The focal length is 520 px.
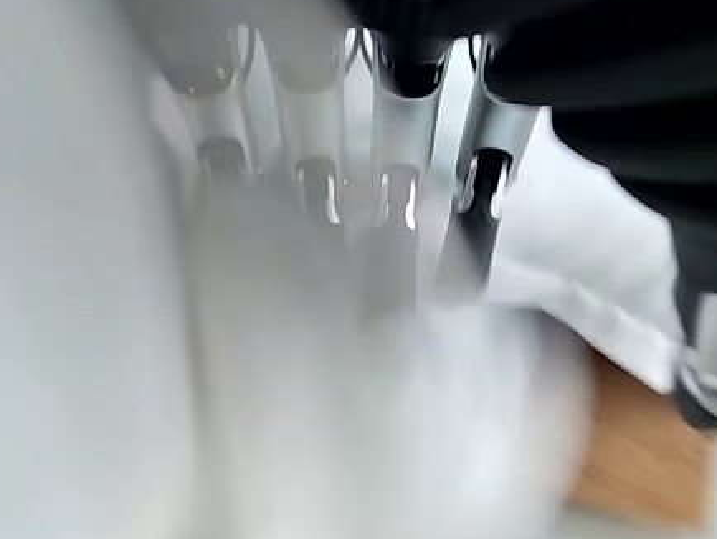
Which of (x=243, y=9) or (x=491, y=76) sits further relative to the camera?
(x=243, y=9)

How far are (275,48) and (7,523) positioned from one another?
0.147 metres

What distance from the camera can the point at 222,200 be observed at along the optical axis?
0.177 m

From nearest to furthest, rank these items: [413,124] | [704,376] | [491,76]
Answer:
[491,76], [704,376], [413,124]

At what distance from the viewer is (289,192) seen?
0.630 feet

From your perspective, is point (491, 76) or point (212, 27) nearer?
point (491, 76)

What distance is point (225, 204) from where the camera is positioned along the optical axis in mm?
177

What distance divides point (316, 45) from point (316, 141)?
1.33 inches

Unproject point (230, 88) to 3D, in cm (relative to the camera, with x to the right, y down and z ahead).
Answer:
(-4.0, -5.7, 16.4)

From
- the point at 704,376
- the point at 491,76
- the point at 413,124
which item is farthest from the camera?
the point at 413,124

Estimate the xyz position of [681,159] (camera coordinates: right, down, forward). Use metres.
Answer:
(0.044, -0.015, 0.071)

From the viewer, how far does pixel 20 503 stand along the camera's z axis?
0.125 meters

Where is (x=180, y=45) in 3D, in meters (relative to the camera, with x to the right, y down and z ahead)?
(-0.055, -0.070, 0.163)

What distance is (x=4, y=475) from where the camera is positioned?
0.408 feet

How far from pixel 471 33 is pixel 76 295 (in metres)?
0.125

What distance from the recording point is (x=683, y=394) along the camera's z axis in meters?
0.159

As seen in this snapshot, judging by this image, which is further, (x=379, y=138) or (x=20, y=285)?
(x=379, y=138)

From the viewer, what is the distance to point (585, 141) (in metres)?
0.080

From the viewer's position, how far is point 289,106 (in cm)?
17.2

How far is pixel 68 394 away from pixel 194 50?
4.22 inches

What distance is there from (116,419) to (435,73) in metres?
0.133

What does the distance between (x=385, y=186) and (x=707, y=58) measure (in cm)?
16.1

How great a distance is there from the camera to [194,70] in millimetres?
163
